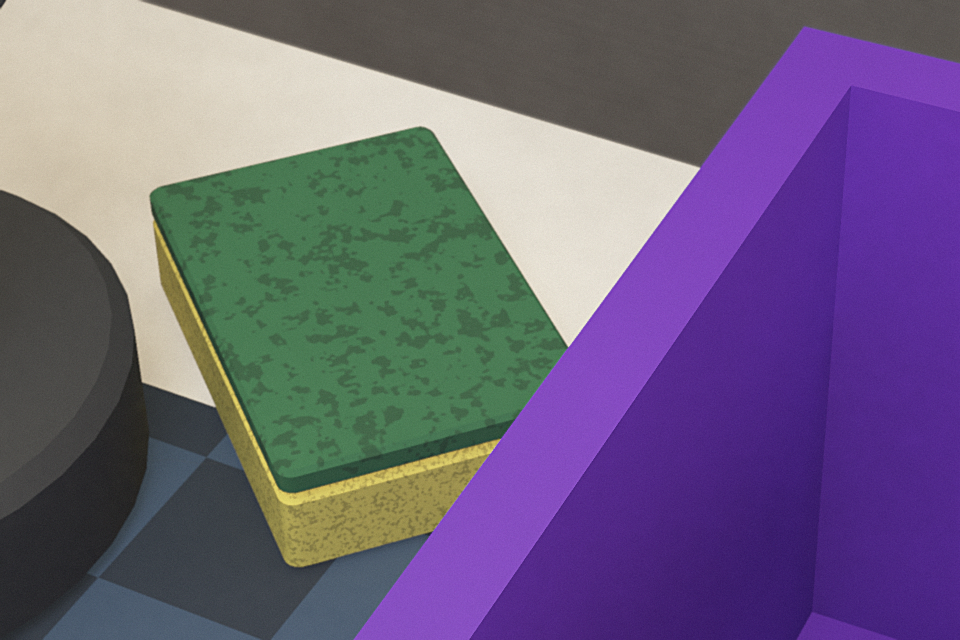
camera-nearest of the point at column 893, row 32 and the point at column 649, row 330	point at column 649, row 330
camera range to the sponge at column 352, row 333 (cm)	51.8
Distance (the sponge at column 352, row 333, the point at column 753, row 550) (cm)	11.3
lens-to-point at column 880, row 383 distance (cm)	44.7
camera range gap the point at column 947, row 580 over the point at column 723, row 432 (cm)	6.6
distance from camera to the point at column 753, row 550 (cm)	43.6
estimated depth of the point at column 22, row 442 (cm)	48.2
